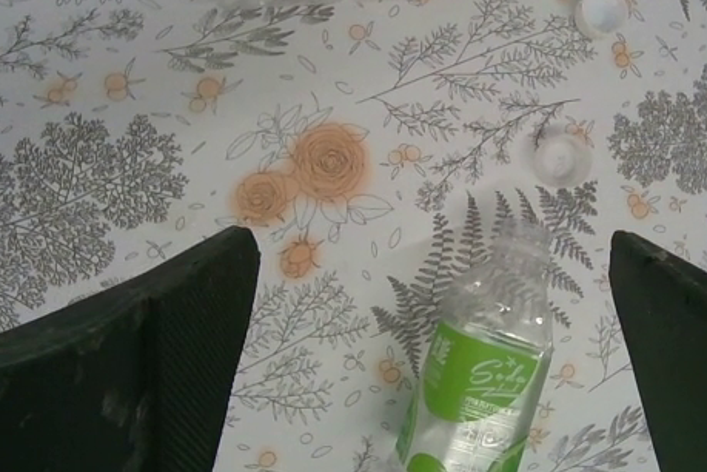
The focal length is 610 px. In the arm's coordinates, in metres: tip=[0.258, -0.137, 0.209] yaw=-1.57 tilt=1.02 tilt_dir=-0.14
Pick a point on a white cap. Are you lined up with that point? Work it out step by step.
White cap: pixel (601, 11)
Where the gripper would land if lowered vertically: (359, 245)
Gap right in the image ≈ 0.148 m
Gap up in the image ≈ 0.145 m
Image right, in the arm's axes = (cos(yaw), sin(yaw)) = (cos(-1.57), sin(-1.57)) = (0.001, -1.000)
Image up, in the arm's axes = (-sin(yaw), cos(yaw)) = (1.000, 0.001)
Move = gap right · image right + gap up · image up = 0.148 · (0.001, -1.000) + 0.145 · (1.000, 0.001) = (0.145, -0.148) m
New position = tip + move = (0.258, -0.137) + (0.145, -0.148) = (0.403, -0.285) m
Length of the move = √(0.145² + (-0.148)²) = 0.207 m
Lined up (within 0.02 m)? 0.207 ≥ 0.02, so no
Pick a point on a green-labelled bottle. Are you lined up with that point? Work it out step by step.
Green-labelled bottle: pixel (478, 411)
Where the gripper would land if lowered vertically: (359, 245)
Gap right in the image ≈ 0.053 m
Gap up in the image ≈ -0.079 m
Image right, in the arm's axes = (cos(yaw), sin(yaw)) = (cos(-1.57), sin(-1.57)) = (0.001, -1.000)
Image up, in the arm's axes = (-sin(yaw), cos(yaw)) = (1.000, 0.001)
Move = gap right · image right + gap up · image up = 0.053 · (0.001, -1.000) + (-0.079) · (1.000, 0.001) = (-0.079, -0.053) m
New position = tip + move = (0.258, -0.137) + (-0.079, -0.053) = (0.179, -0.190) m
Length of the move = √((-0.079)² + (-0.053)²) = 0.095 m
Lined up (within 0.02 m)? 0.095 ≥ 0.02, so no
